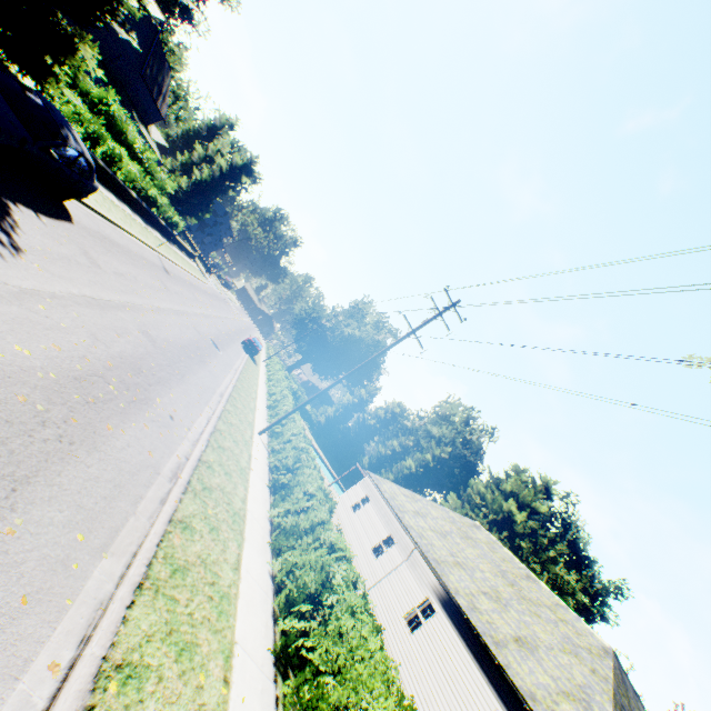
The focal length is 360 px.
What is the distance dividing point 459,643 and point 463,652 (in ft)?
1.21

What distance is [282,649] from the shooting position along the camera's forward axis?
20.5 feet

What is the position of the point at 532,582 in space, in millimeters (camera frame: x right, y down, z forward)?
(9416, 12072, 18891)

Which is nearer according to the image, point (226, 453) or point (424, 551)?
point (226, 453)

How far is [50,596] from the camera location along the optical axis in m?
3.44

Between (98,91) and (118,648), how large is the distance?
109 ft

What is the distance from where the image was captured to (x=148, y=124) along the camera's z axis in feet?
159

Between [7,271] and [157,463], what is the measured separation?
414 centimetres

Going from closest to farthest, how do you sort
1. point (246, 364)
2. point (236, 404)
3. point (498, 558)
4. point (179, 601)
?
1. point (179, 601)
2. point (236, 404)
3. point (498, 558)
4. point (246, 364)

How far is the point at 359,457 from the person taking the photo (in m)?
53.2

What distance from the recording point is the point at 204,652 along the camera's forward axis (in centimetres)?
471

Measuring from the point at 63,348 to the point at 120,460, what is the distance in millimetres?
2265

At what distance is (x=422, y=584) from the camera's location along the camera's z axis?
667 inches

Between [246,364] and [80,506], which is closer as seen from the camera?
[80,506]

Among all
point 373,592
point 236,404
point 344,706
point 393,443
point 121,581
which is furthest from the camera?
point 393,443

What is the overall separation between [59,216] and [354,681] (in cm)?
1294

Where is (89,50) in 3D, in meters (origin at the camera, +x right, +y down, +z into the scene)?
(-9.19, -10.54, 12.28)

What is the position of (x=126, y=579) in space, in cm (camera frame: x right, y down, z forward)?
(-279, 272, 432)

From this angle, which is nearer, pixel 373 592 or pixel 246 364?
pixel 373 592

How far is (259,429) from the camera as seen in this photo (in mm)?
17312

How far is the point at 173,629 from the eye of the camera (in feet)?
14.6

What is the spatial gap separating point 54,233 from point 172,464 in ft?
22.0

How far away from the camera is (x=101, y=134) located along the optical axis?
16672 millimetres
